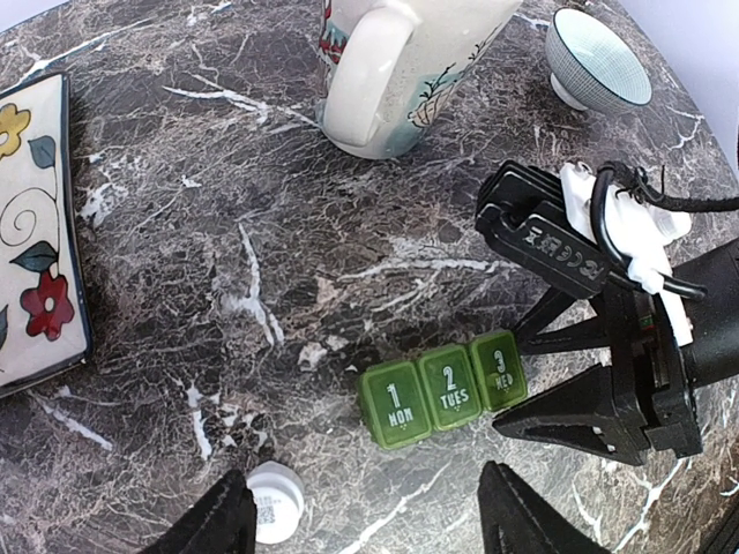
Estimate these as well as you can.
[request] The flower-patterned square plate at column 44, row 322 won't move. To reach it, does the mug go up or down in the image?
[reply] down
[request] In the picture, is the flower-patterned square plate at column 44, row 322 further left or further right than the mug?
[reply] left
